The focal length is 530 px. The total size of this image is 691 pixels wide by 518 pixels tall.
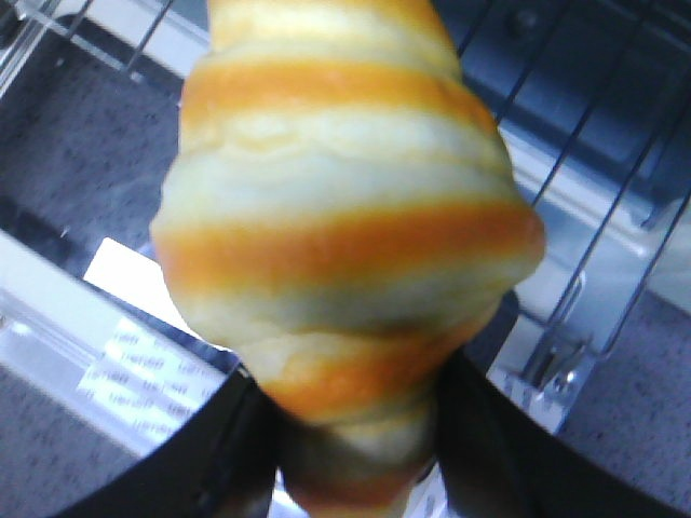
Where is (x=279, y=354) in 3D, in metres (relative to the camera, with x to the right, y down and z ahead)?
(-0.010, 0.018, 0.088)

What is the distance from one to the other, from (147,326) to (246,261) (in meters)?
0.142

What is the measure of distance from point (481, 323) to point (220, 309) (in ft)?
0.159

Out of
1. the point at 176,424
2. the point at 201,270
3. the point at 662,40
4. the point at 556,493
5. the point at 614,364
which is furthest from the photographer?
the point at 614,364

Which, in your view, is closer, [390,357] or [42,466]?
[390,357]

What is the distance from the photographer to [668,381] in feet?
0.810

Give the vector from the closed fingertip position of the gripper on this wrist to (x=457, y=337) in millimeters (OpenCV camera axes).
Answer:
(18, -15, -19)

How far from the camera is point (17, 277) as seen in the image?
0.206m

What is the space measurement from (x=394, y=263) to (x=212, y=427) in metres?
0.038

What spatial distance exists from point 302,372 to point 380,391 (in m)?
0.014

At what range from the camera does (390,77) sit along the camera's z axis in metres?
0.091

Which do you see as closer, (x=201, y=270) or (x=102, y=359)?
(x=201, y=270)

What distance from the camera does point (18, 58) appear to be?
214 millimetres

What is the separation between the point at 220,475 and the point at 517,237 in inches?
2.45

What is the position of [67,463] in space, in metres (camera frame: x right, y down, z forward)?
(-0.118, 0.094, 0.231)

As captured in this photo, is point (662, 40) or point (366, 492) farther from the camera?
point (662, 40)

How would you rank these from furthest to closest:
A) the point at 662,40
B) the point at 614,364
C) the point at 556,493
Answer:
1. the point at 614,364
2. the point at 662,40
3. the point at 556,493

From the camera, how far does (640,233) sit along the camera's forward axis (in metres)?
0.208

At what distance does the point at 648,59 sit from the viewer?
0.224 m

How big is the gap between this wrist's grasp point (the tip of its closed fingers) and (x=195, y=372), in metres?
0.108

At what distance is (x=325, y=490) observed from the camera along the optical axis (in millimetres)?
100

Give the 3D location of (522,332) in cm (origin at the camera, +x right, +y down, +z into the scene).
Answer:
(7.0, 3.4, 20.9)

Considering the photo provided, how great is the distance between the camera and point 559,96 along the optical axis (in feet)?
0.719

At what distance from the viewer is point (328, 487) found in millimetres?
100

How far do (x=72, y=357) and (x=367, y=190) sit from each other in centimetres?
16.8

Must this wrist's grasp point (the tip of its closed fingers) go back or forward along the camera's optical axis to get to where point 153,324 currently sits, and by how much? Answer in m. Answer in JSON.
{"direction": "forward", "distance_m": 0.094}

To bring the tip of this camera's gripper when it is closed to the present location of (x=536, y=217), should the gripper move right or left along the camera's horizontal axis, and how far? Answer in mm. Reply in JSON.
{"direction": "right", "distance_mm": 34}
